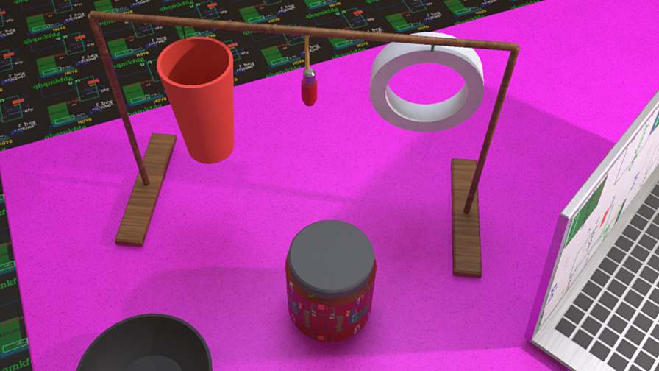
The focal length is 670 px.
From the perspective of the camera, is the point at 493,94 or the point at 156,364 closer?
the point at 156,364

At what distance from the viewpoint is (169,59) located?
599 mm

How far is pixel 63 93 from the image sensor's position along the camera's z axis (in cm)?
174.1

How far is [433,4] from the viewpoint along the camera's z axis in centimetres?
199.1

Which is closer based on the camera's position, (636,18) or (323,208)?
(323,208)

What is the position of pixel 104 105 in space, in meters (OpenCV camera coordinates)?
(-0.575, -0.204, 1.718)

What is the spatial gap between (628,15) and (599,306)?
1.708 feet

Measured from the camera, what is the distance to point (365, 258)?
618 millimetres

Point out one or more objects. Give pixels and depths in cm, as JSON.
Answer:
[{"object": "cup", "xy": [201, 102], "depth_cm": 58.0}, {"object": "jar", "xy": [330, 280], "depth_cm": 60.3}, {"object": "plug", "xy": [309, 87], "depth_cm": 62.0}]

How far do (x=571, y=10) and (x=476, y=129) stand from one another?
0.986ft

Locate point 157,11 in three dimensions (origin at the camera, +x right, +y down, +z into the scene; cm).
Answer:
(-50.2, -50.6, 195.3)

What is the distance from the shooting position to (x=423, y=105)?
670 millimetres

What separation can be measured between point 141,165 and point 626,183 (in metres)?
0.51

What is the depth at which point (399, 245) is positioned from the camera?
2.456ft

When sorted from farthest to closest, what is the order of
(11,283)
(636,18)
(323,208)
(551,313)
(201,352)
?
(11,283) > (636,18) > (323,208) > (551,313) > (201,352)

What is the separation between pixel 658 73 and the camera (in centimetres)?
92.6

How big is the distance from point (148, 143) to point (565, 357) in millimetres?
527

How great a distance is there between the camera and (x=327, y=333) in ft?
2.15
